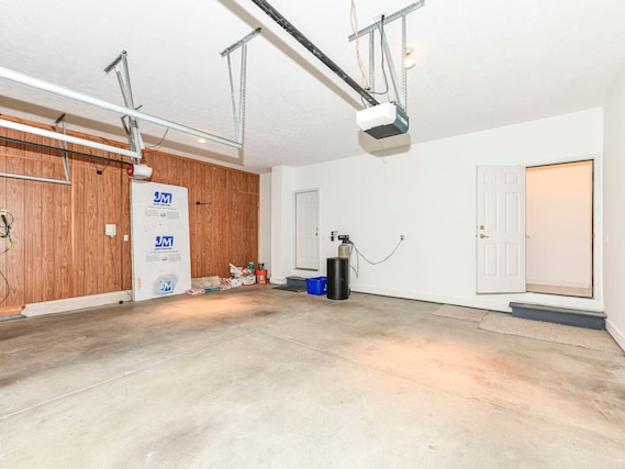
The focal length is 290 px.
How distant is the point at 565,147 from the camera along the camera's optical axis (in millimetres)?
4416

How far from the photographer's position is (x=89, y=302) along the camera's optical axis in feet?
16.7

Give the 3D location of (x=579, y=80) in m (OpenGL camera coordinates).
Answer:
(3.08, 1.78, -3.45)

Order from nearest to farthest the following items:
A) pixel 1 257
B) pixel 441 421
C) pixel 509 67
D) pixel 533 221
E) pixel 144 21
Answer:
1. pixel 441 421
2. pixel 144 21
3. pixel 509 67
4. pixel 1 257
5. pixel 533 221

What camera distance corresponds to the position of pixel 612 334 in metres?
3.63

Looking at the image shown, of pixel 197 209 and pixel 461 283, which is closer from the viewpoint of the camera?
pixel 461 283

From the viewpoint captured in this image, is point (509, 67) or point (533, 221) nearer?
point (509, 67)

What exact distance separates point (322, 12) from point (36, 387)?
3806mm

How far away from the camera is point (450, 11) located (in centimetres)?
235

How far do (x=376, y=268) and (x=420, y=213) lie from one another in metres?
1.44

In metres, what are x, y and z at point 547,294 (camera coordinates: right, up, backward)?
(3.62, -0.93, -4.59)

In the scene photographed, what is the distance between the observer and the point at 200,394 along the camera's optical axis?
2.25 metres

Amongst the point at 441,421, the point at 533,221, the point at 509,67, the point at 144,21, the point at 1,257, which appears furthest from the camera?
the point at 533,221

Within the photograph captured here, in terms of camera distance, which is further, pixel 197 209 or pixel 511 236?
pixel 197 209

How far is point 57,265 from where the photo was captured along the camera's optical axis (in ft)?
15.8

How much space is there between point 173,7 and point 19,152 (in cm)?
415

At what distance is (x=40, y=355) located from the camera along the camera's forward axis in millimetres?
2950

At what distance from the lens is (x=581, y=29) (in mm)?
2563

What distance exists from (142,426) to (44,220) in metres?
4.59

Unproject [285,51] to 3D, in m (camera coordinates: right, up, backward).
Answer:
(-0.27, 1.78, -2.83)

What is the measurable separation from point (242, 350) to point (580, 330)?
14.2 ft

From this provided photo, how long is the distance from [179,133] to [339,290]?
408 cm

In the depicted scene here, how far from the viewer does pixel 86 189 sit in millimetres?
5133
